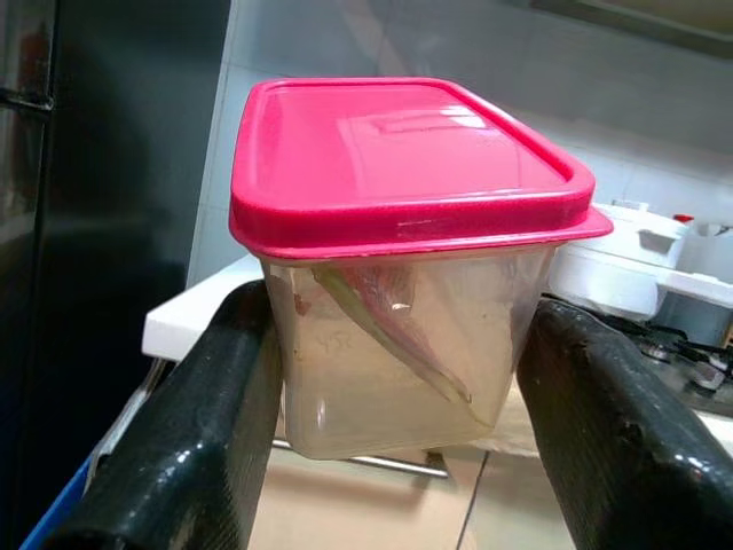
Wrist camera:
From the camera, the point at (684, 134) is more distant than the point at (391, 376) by 825 millimeters.
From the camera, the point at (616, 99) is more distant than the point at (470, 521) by 449 millimeters.
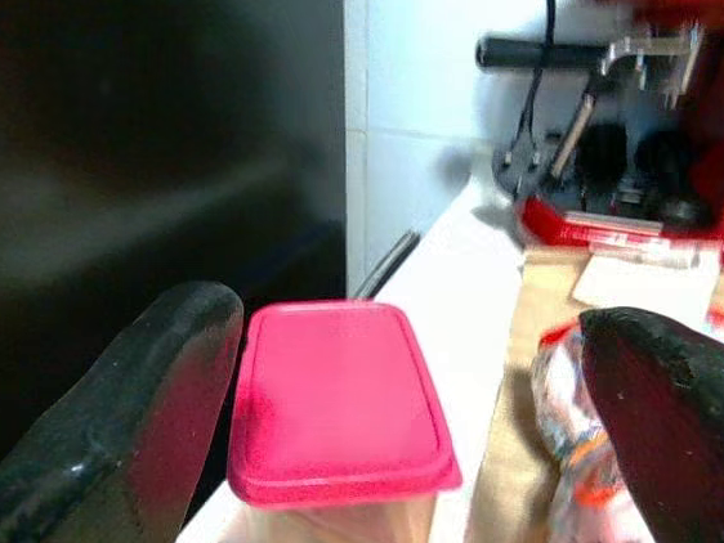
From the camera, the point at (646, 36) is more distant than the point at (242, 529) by 168 millimeters.
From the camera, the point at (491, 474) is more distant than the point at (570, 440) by 27 millimeters.
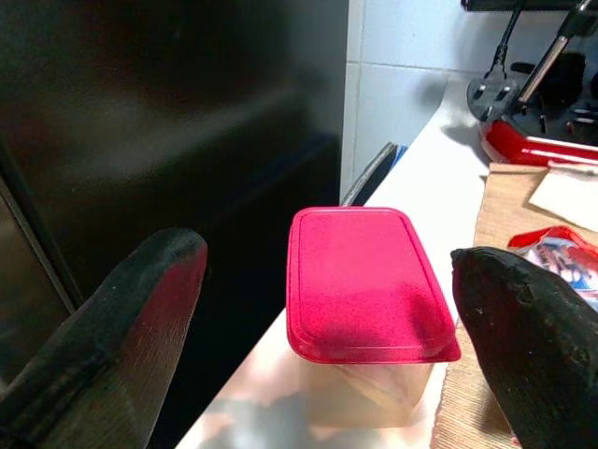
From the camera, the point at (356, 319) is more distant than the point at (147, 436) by 65 millimeters.
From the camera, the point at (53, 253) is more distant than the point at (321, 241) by 51 millimeters.
